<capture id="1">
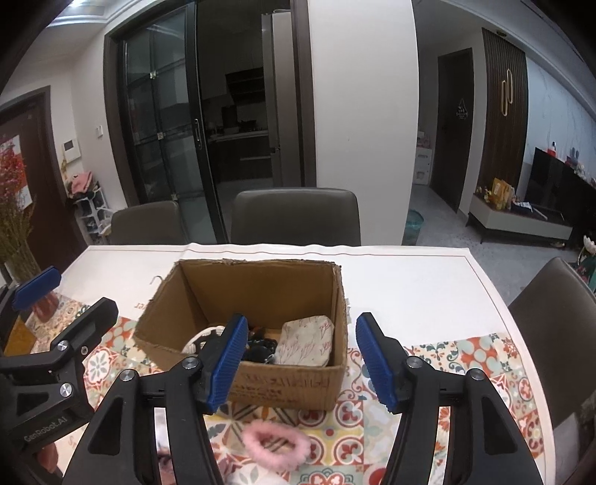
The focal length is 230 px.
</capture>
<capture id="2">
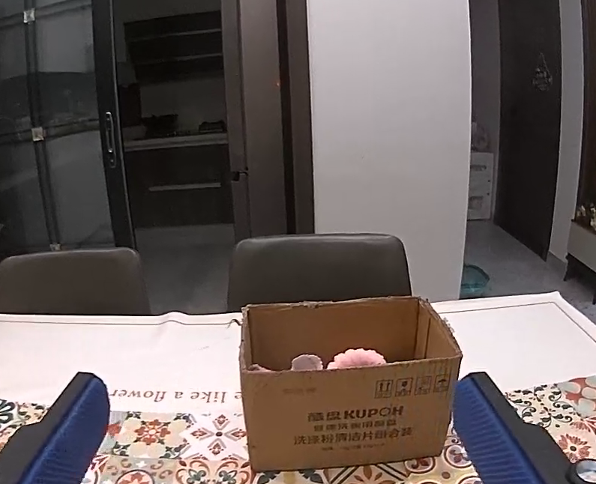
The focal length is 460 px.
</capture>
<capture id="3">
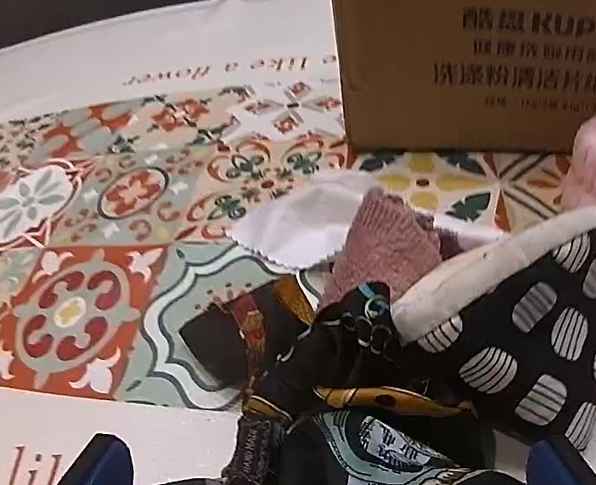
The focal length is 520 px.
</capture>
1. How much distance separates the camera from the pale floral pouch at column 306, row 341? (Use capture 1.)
29.9 cm
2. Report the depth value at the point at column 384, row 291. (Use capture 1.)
44.4 cm
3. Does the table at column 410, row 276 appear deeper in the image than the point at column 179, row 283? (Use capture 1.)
Yes
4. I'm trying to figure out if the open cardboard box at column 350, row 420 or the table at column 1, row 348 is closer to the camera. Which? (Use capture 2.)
The open cardboard box
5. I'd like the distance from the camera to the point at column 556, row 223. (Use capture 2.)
275.7 cm
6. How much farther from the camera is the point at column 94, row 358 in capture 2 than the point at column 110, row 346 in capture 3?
48.6 cm
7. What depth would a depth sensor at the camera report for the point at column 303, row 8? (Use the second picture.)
143.5 cm
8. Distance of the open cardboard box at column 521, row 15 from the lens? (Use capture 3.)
23.9 cm
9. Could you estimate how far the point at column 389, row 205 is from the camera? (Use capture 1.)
134.3 cm
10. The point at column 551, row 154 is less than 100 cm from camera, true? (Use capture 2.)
No
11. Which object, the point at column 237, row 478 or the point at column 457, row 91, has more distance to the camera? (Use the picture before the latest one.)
The point at column 457, row 91
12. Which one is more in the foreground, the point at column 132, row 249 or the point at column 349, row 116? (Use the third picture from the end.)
The point at column 132, row 249
